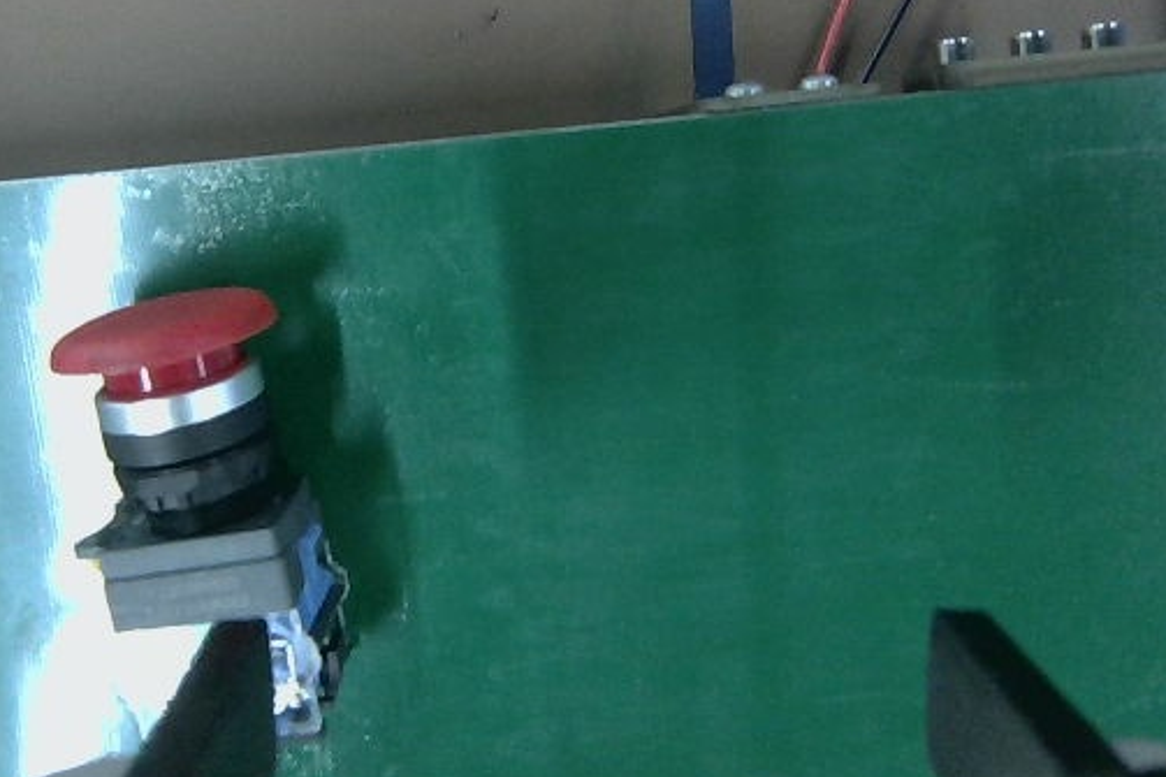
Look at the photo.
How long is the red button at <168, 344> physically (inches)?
1.5

